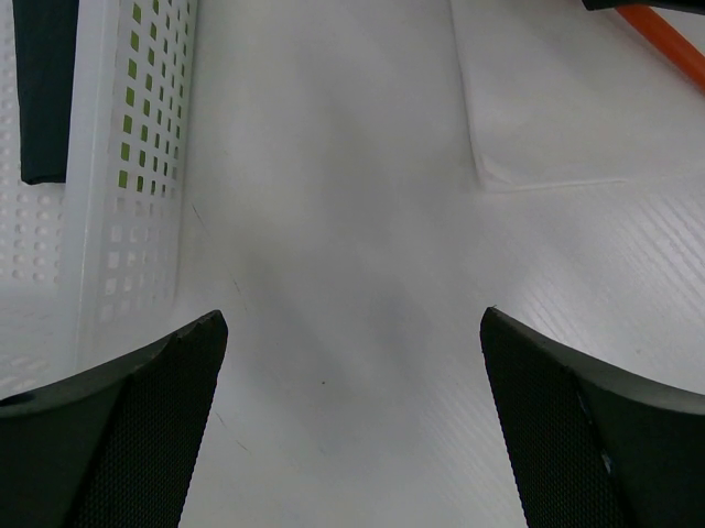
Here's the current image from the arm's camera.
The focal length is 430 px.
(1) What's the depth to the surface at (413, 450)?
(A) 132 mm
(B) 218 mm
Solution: B
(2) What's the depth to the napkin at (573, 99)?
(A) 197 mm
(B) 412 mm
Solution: A
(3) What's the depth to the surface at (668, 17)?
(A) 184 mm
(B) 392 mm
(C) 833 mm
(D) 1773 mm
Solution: A
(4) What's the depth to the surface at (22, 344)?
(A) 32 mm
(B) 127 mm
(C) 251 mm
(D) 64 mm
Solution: C
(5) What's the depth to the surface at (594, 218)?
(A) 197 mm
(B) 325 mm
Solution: A
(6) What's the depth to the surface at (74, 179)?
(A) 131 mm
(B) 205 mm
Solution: A
